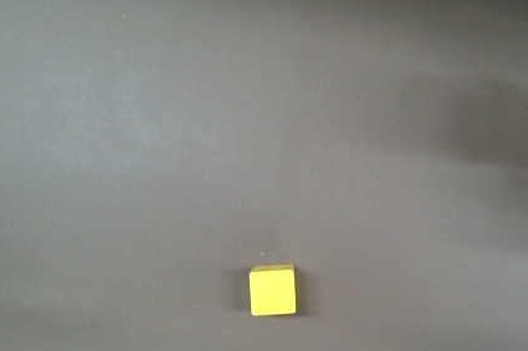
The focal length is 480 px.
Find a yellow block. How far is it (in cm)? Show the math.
Position in the image: (272, 289)
Opposite edges: (272, 265), (274, 316)
Size in the image = √((274 − 272)² + (316 − 265)²) = 51 px
Physical size ≈ 5.6 cm
Depth = focal length × physical size ÷ size in the image = 480 × 5.6 ÷ 51 = 52.7 cm
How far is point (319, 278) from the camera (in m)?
0.578
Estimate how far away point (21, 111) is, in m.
0.575
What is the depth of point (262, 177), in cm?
57.5
